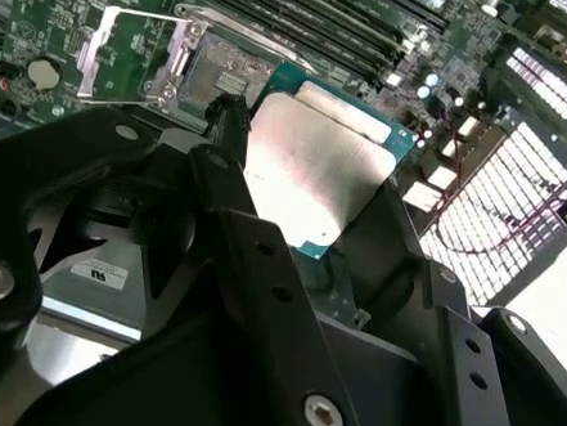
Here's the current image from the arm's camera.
The distance from the camera to the spot at pixel (365, 342) comes out to 92 mm.
The distance from the camera to the spot at pixel (46, 21) exceeds that to the spot at pixel (120, 319) by 56 mm.
The range from the camera to the spot at pixel (334, 72) is 333 mm.
Measured from the camera, the closer of the spot at pixel (354, 71) and the spot at pixel (379, 178) is the spot at pixel (379, 178).
A straight line from the spot at pixel (379, 178) to the spot at pixel (365, 342) would be 72 mm long.
Between the spot at pixel (120, 319) and the spot at pixel (354, 71), the distance is 207 mm.
The Euclidean distance from the spot at pixel (334, 72) to the spot at pixel (46, 21) measures 187 mm.
The picture puts the spot at pixel (369, 3) at a depth of 306 mm.
